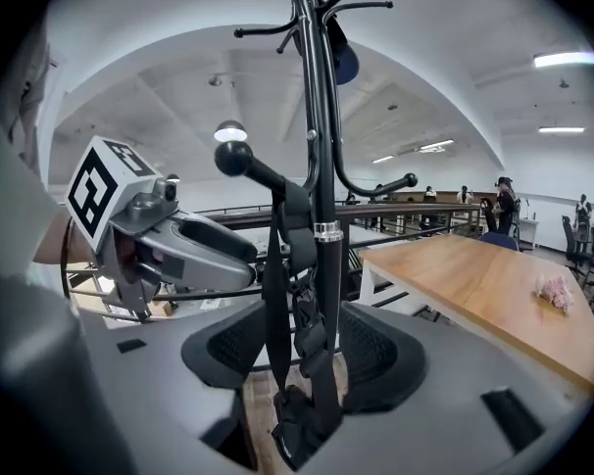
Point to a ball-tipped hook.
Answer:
(234,160)

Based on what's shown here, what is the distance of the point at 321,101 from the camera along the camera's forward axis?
0.14 m

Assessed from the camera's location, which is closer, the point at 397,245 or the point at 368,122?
the point at 397,245

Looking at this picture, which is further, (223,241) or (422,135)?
(422,135)

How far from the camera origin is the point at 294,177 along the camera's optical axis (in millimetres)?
5762

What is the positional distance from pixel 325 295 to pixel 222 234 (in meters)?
0.15

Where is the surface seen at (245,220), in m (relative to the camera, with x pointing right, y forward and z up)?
(-0.243, 0.677, 0.078)

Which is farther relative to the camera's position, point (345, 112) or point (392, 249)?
point (345, 112)

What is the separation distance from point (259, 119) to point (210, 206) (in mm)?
3720

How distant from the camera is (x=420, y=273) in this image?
17.12 inches

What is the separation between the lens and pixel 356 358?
0.07 metres

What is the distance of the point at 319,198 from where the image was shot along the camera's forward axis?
167 millimetres

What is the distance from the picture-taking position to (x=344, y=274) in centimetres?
83.0

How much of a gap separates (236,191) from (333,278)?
240.60 inches

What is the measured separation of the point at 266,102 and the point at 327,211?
4.21 metres

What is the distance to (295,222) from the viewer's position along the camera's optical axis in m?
0.13

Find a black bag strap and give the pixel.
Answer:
(276, 308)

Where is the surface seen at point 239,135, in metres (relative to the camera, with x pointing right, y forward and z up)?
(-0.901, 1.927, 1.559)

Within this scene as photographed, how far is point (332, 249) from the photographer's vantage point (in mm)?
179
